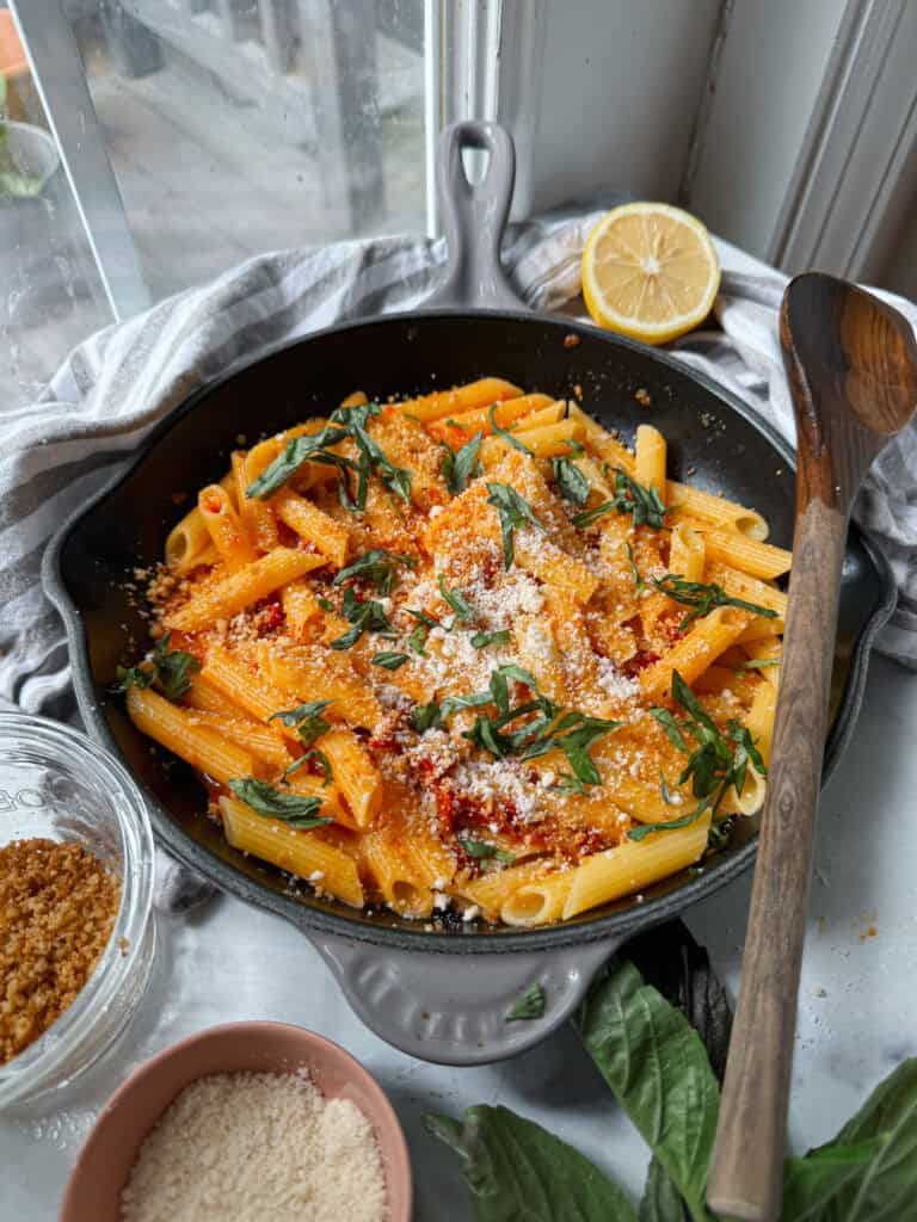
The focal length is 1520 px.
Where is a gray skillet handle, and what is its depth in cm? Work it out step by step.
Location: (459, 995)
Endpoints: (344, 993), (580, 998)
Size in the image = √((580 - 344)² + (998 - 993)²) = 236 px
Actual size ≈ 6.7 cm
Depth = focal length × actual size / size in the image = 1520 × 6.7 / 236 = 43.2 cm
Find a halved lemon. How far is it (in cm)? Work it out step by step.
Location: (650, 271)
Endpoints: (613, 208), (683, 334)
Size in the image = √((683 - 613)² + (334 - 208)²) = 144 px
Actual size ≈ 5.7 cm
Depth = focal length × actual size / size in the image = 1520 × 5.7 / 144 = 60.2 cm
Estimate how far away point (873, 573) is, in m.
0.495
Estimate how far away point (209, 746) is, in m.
0.475
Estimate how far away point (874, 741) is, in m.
0.528
